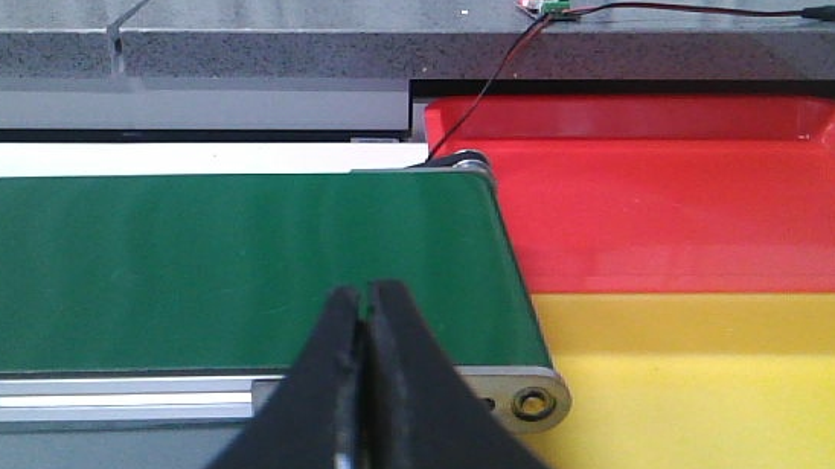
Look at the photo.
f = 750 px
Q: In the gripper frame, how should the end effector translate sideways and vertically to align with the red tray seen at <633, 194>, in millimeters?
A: Right 181 mm, then down 148 mm
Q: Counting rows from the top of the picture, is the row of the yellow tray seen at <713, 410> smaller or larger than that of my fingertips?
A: Larger
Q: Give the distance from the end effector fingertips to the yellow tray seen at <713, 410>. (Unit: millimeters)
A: ~284 mm
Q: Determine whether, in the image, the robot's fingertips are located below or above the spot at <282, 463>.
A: Above
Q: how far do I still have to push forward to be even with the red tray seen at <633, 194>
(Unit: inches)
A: ~14.8 in
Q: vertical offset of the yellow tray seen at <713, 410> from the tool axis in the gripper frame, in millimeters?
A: Down 162 mm
